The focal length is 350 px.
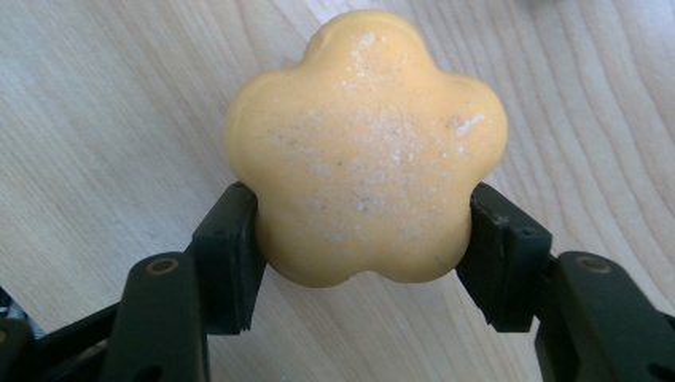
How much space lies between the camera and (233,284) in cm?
6.8

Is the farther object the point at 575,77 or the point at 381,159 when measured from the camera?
the point at 575,77

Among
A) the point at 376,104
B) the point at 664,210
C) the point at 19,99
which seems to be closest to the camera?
the point at 376,104

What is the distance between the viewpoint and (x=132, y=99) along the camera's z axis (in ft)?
0.37

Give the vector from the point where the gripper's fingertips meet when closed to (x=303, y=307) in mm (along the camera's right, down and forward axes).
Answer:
(-22, 38, 19)

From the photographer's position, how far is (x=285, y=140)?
0.07 meters

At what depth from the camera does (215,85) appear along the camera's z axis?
0.11 m

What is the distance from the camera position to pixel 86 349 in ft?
0.20

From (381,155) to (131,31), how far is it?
9.4 centimetres

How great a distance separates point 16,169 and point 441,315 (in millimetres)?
160

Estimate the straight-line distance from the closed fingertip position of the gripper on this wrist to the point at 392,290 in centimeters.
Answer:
4.0

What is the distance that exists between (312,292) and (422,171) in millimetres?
78

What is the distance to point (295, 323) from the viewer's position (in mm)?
132

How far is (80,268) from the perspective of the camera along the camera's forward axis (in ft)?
0.40

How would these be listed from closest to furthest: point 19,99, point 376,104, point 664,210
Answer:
point 376,104 < point 19,99 < point 664,210

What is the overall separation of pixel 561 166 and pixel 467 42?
59 mm

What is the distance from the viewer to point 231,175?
0.12 meters

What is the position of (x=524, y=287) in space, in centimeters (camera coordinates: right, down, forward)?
(3.9, 2.0, 7.1)

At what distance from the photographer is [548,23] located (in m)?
0.12

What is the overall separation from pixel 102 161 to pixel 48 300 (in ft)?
0.18

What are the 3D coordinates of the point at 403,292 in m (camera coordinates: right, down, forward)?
(0.026, 0.039, 0.133)

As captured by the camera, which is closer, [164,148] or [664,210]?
[164,148]

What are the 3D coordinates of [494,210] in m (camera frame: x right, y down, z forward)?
(0.035, 0.005, 0.077)

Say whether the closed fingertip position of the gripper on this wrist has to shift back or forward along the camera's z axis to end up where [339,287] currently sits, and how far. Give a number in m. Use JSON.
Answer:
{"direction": "forward", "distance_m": 0.019}

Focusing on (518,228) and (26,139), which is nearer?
(518,228)

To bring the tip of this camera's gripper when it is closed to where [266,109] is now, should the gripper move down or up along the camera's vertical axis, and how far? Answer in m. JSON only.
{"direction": "up", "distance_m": 0.023}
